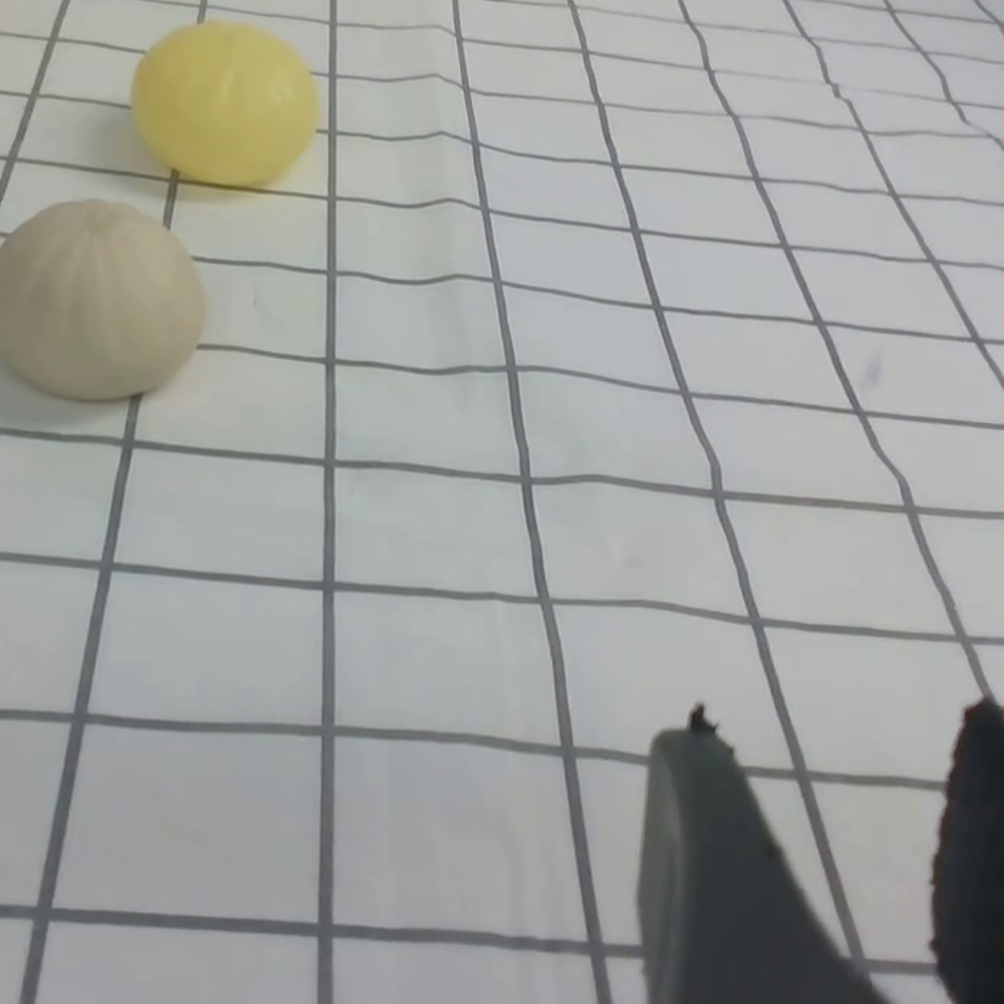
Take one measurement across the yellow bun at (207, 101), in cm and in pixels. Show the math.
Actual span ≈ 5.7 cm
Opposite edges: (131, 92), (320, 116)
Span in pixels = √((320 − 131)² + (116 − 92)²) = 191 px
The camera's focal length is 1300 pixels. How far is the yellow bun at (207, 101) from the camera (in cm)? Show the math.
Distance from the camera = focal length × actual span ÷ span in pixels = 1300 × 5.7 ÷ 191 = 38.8 cm
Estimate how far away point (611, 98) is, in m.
0.476
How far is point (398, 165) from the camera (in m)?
0.423
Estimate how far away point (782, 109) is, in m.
0.484
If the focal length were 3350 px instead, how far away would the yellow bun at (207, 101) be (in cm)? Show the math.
Distance from the camera = focal length × actual span ÷ span in pixels = 3350 × 5.7 ÷ 191 = 100.0 cm
